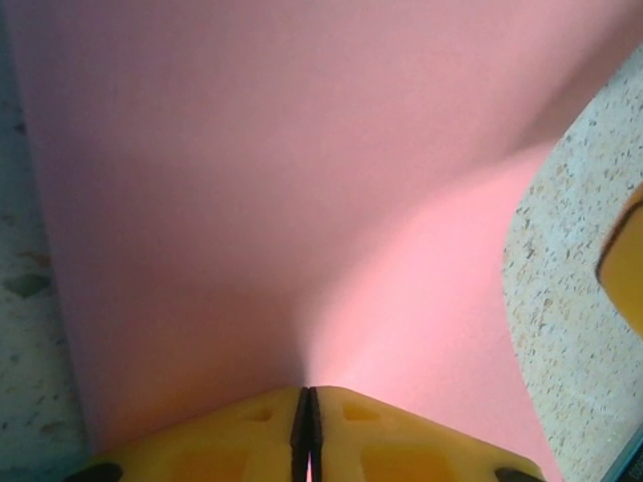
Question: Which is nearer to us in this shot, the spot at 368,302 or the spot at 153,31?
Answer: the spot at 153,31

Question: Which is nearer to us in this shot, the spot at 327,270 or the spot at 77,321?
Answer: the spot at 77,321

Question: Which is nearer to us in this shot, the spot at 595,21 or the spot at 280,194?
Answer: the spot at 280,194

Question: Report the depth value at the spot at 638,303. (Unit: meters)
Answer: ~0.070 meters

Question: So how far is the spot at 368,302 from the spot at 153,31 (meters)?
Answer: ~0.063 meters

